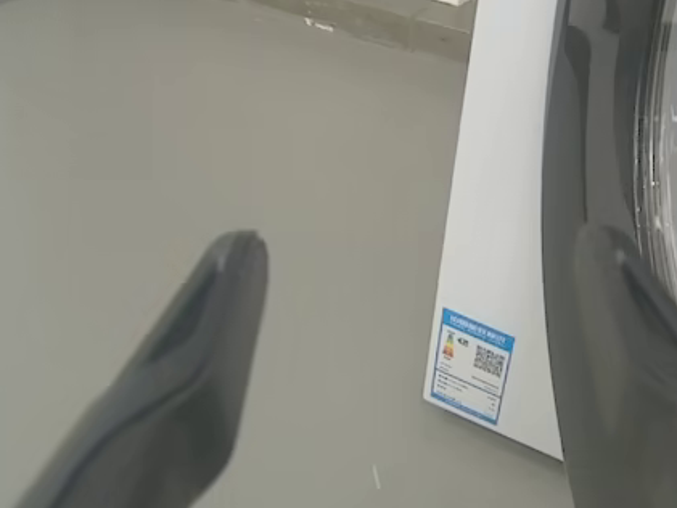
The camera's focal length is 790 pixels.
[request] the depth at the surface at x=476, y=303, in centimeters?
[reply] Close to 65 cm.
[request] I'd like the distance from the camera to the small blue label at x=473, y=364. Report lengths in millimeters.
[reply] Close to 682 mm.
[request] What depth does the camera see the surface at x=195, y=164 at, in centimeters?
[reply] Depth: 105 cm.
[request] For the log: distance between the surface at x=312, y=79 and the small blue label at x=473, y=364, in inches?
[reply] Roughly 28 in.
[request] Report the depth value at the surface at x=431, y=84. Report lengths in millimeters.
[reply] I'd estimate 1257 mm.
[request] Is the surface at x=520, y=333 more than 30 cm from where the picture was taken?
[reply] yes
